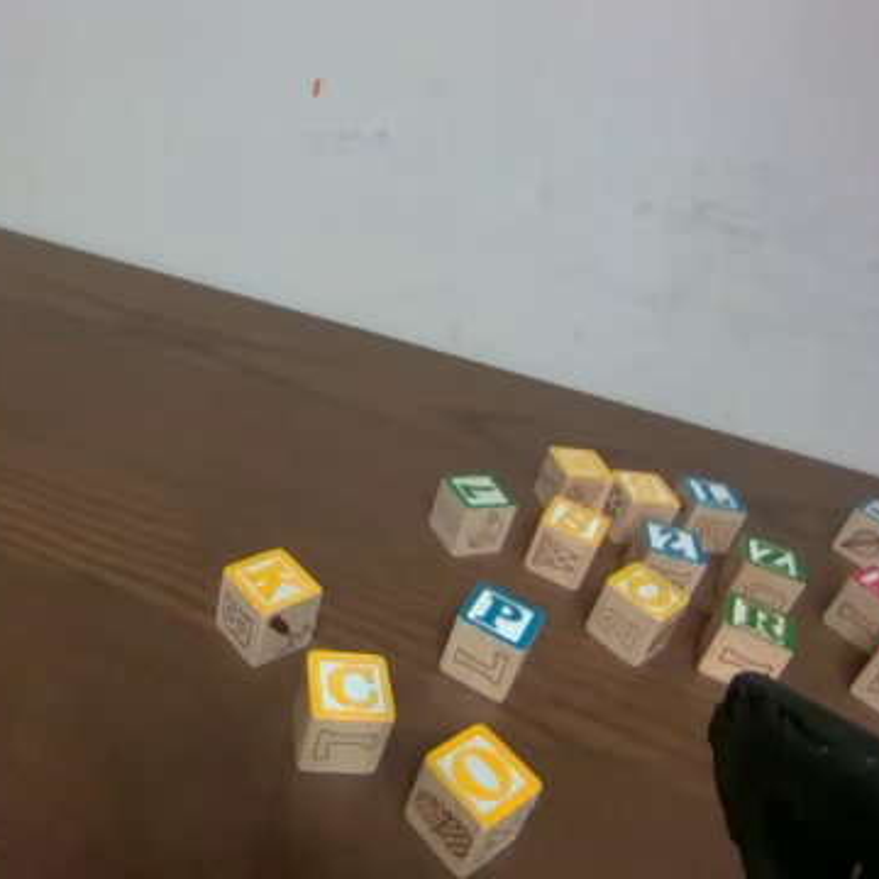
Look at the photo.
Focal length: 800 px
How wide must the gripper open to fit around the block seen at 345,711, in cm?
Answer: Around 3.3 cm across.
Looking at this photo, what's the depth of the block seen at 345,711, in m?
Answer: Estimated at 0.269 m.
